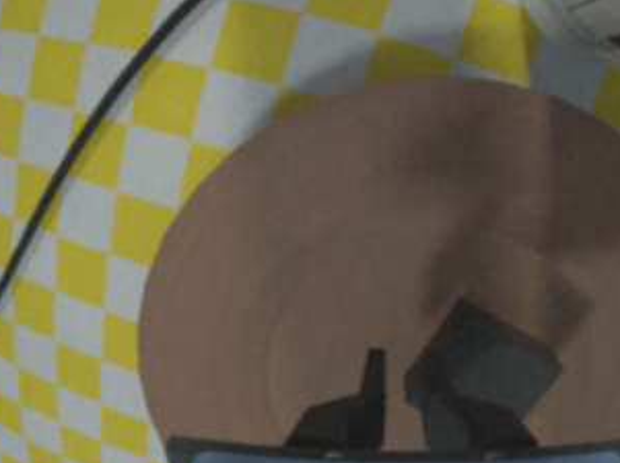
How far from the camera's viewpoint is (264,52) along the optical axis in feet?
0.473

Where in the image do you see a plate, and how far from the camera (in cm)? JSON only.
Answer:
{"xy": [412, 239], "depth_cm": 15.0}

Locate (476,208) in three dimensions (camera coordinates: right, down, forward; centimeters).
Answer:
(5.2, -0.7, 14.2)

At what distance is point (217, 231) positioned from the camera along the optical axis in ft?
0.482

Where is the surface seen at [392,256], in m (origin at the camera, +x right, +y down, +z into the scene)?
(0.027, 0.008, 0.152)

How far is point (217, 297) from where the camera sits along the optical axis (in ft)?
0.512

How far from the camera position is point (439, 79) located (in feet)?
0.406

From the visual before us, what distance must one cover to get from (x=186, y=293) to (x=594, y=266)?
137mm

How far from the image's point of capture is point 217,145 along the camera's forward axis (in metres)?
0.154

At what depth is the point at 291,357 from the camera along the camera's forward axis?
0.167 metres

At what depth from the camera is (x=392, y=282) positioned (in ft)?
0.508

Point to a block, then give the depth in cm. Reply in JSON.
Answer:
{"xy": [489, 361], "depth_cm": 13.8}

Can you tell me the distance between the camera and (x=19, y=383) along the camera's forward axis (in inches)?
7.76
